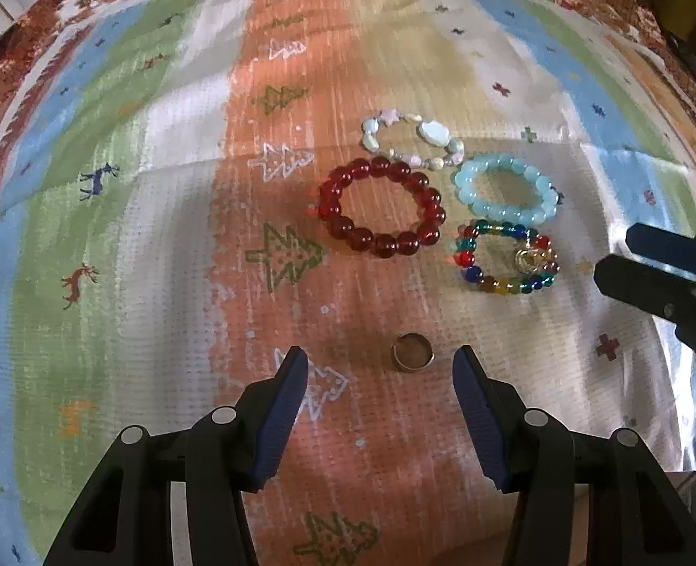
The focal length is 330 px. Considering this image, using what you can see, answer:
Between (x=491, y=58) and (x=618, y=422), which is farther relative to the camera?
(x=491, y=58)

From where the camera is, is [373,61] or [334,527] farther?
[373,61]

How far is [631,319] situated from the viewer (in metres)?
0.17

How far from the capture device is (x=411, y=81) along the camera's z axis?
228 millimetres

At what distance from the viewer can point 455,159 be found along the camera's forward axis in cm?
19.9

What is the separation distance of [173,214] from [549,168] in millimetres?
266

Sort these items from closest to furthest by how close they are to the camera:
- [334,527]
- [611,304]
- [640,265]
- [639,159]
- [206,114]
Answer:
[640,265] → [334,527] → [611,304] → [206,114] → [639,159]

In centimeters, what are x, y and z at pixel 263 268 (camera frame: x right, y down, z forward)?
(-4.5, -0.8, 17.0)

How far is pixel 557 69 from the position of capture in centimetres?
26.5

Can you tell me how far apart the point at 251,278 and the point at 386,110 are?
0.15 m

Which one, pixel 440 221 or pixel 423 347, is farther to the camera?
pixel 440 221

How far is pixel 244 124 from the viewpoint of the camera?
0.21 metres

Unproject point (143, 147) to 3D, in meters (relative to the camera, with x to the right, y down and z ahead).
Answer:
(-0.154, -0.097, 0.194)

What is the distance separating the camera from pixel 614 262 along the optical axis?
0.324 ft

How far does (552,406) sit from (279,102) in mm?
271

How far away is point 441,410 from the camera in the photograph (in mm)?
150

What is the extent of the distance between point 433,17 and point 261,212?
31.5 cm

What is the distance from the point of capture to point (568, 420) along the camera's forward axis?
14.8cm

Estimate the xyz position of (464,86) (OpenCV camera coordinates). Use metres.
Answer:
(0.096, -0.168, 0.231)

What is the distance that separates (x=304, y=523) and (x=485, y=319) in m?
0.14

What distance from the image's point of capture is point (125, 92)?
217 millimetres

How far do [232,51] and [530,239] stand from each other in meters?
0.30

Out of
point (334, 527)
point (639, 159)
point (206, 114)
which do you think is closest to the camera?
point (334, 527)
